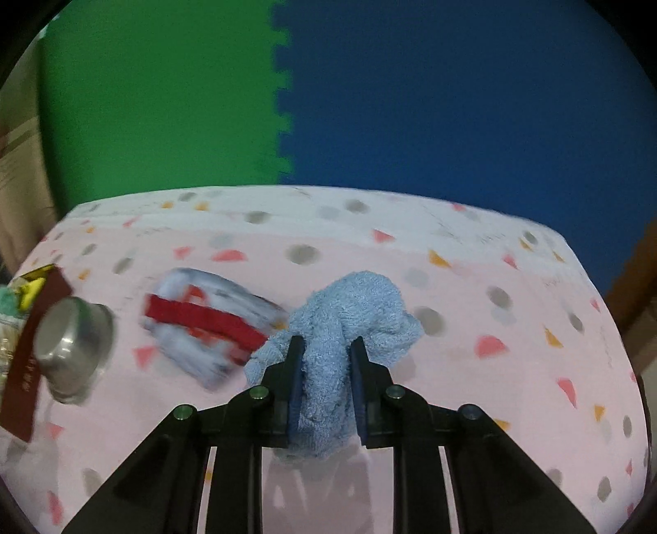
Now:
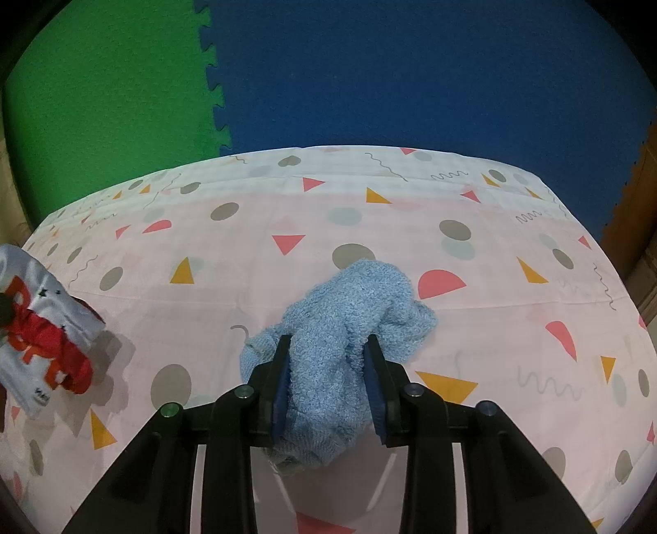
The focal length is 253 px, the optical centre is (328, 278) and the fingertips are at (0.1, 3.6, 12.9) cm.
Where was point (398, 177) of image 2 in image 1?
[453, 238]
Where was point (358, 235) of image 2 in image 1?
[427, 298]
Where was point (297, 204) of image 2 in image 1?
[372, 258]
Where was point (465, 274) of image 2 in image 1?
[504, 338]
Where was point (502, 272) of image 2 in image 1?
[530, 337]
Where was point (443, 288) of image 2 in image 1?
[489, 350]
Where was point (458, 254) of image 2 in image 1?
[501, 320]
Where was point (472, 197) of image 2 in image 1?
[511, 263]
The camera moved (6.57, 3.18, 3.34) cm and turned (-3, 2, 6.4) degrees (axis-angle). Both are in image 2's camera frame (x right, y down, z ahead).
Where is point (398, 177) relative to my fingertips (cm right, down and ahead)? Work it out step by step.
Match in image 1: (453, 238)
Lens distortion: too large to triangulate
Depth by eye: about 27.7 cm
Right of the camera: about 8.4 cm
Down from the camera: about -12.0 cm
From the fingertips = (right, down, depth) - fingertips = (8.4, -12.0, 27.7) - (0.1, 3.6, 12.9) = (8.3, -15.6, 14.8) cm
Between the fingers? no
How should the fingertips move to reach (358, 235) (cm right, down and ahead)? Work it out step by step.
Match in image 1: (427, 298)
Lens distortion: too large to triangulate
Depth by eye: about 20.3 cm
Right of the camera = (x - centre x) * depth / focal length = (358 - 328) * 20.3 / 253 = 2.4 cm
Down from the camera = (y - centre y) * depth / focal length = (235 - 278) * 20.3 / 253 = -3.5 cm
From the fingertips = (right, down, depth) - fingertips = (2.4, -3.5, 20.3) - (0.1, 3.6, 12.9) = (2.3, -7.1, 7.4) cm
Between the fingers? no
